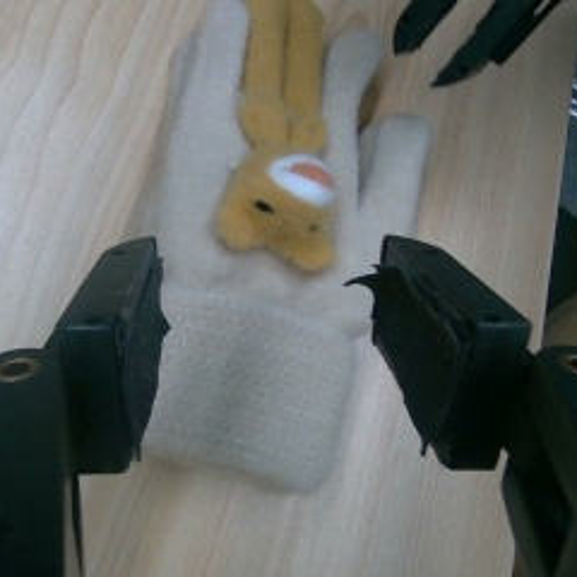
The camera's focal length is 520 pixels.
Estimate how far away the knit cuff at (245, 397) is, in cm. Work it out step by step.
Physical size ≈ 5.8 cm
Edge pixels: (230, 468), (265, 305)
Apparent size = √((265 − 230)² + (468 − 305)²) = 167 px
Distance from the camera = focal length × physical size / apparent size = 520 × 5.8 / 167 = 18.1 cm
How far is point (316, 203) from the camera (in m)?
0.16
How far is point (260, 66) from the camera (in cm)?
20.8
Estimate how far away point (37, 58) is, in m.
0.23
